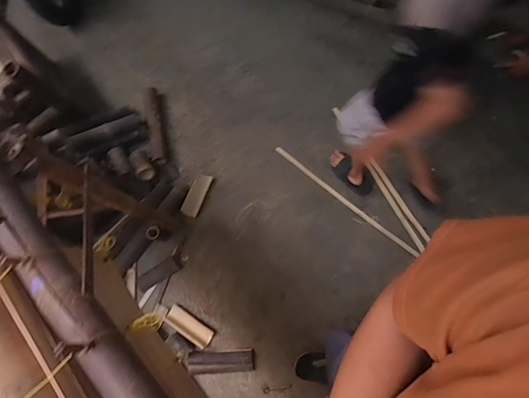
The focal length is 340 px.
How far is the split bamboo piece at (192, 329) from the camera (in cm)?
142.8
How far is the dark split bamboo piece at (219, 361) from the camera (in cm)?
138.5
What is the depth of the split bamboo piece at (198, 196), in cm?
162.2
